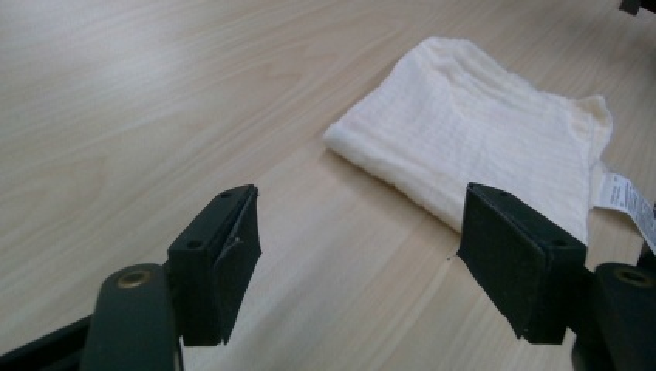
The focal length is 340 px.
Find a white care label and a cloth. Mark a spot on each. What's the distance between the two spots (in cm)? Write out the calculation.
White care label: pixel (621, 197), depth ≈ 22.2 cm
Cloth: pixel (457, 125), depth ≈ 23.9 cm
Difference across the image ≈ 11.5 cm
Depth difference = 23.9 - 22.2 = 1.7 cm
Total distance = √(difference across the image² + depth difference²) = √(11.5² + 1.7²) = 11.6 cm
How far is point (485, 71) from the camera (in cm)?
27.5
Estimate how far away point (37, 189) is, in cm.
16.5
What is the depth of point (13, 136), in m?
0.179
